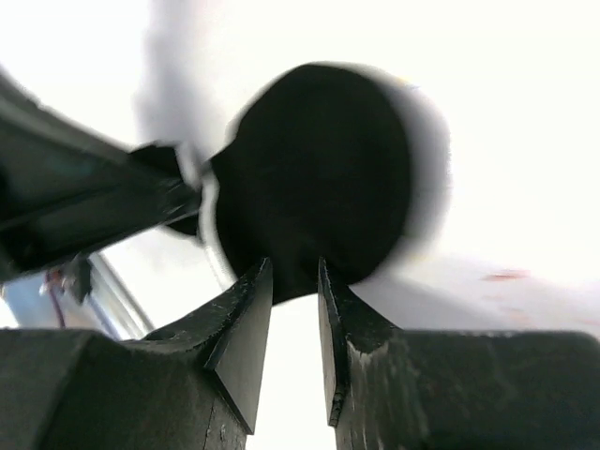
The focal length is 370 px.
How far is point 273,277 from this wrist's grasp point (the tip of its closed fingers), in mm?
21

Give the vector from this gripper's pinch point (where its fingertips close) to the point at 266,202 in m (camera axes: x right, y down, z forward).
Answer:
(-0.012, -0.027, 0.008)

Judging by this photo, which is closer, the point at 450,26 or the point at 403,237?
the point at 450,26

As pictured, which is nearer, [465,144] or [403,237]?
[465,144]

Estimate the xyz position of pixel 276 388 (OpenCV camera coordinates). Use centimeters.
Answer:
(-1.8, 9.4, 20.9)

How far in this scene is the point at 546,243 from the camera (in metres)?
0.099

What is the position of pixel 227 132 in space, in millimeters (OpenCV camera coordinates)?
(-38, -42, 172)

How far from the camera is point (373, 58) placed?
0.380 ft

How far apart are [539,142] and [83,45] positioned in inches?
10.73

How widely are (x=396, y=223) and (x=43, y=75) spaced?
1.086ft

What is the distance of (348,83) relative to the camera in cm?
12.2

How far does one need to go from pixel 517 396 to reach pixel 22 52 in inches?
16.79

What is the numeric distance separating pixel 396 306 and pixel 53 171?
0.481 ft

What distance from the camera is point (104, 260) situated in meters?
0.337

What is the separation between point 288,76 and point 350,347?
0.106 metres

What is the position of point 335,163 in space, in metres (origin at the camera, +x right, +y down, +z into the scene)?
(0.010, -0.021, 0.131)

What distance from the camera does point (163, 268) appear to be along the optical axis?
26.0 centimetres

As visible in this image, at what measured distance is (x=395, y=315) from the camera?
5.50 inches

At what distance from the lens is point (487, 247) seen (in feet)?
0.360

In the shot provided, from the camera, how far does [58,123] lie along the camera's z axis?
153mm

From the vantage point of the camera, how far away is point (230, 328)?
0.264 feet

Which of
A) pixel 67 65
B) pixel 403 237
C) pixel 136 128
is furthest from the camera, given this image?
pixel 67 65

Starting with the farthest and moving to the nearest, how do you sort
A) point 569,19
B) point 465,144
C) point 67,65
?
point 67,65 > point 465,144 > point 569,19

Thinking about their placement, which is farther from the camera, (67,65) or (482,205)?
(67,65)

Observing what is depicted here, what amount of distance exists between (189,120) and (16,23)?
24.9cm

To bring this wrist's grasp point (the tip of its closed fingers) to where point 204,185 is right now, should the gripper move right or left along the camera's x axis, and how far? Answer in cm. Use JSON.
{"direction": "left", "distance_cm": 4.5}

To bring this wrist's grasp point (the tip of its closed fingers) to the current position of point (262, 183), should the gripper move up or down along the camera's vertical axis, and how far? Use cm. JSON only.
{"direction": "up", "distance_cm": 3.5}
